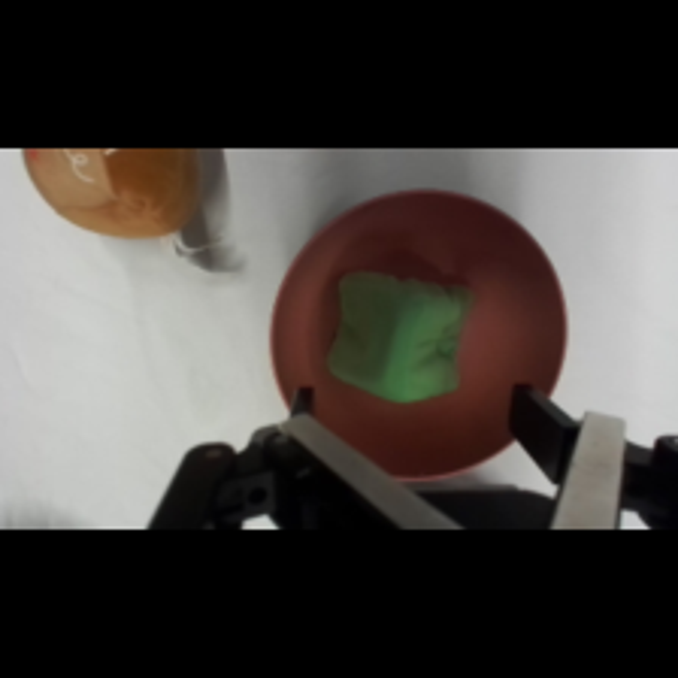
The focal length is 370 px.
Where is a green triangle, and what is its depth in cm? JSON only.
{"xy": [398, 340], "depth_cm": 21.8}
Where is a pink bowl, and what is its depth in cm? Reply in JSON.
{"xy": [522, 289], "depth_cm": 22.5}
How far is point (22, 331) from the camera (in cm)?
27.6
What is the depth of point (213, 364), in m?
0.28
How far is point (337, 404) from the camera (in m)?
0.25
